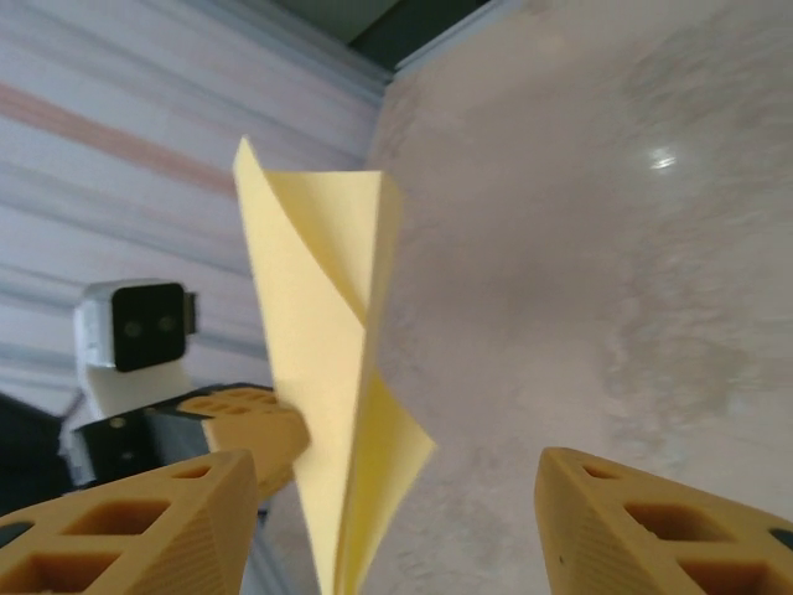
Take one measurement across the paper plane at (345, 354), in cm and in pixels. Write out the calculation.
Real size ~ 15.6 cm
Edges: (314, 172), (379, 546)
Size in pixels = sqrt((379 - 314)**2 + (546 - 172)**2) = 380 px
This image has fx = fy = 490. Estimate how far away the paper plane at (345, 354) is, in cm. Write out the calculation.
Distance from the camera = focal length * real size / size in pixels = 490 * 15.6 / 380 = 20.1 cm
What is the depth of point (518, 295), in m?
0.406
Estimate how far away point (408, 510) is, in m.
0.449
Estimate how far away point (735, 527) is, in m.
0.063
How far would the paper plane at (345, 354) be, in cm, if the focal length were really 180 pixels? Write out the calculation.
Distance from the camera = focal length * real size / size in pixels = 180 * 15.6 / 380 = 7.4 cm
